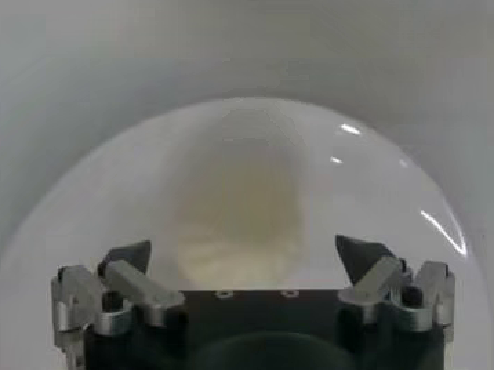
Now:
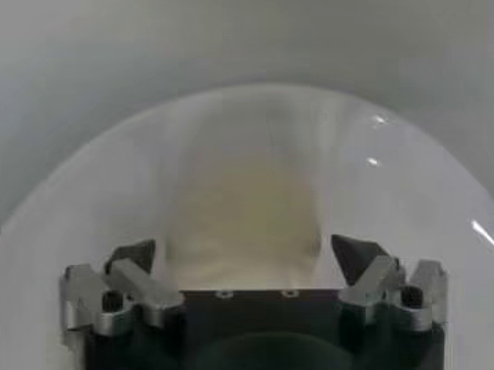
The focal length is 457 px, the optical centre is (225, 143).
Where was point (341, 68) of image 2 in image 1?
[322, 85]
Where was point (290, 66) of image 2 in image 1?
[277, 83]
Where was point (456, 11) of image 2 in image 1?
[423, 37]
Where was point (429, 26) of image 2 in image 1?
[400, 50]
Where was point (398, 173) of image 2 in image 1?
[371, 178]
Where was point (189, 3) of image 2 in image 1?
[189, 25]
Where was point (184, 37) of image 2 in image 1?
[184, 55]
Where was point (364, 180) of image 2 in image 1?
[342, 184]
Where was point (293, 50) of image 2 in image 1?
[280, 68]
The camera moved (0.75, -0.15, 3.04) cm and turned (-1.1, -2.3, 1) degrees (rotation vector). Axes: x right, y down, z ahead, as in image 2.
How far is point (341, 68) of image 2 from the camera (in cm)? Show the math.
In image 1: (322, 85)
Lens distortion: small
Without the rotation = (322, 85) rotated by (1.1, 2.3, -1) degrees = (341, 74)
Disparity in y = 74 - 68 = 6 px, too small to triangulate
Depth by eye ≈ 26.2 cm
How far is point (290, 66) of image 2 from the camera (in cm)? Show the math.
In image 1: (277, 83)
Lens distortion: small
Without the rotation = (277, 83) rotated by (1.1, 2.3, -1) degrees = (295, 73)
Disparity in y = 73 - 66 = 7 px, too small to triangulate
Depth by eye ≈ 25.7 cm
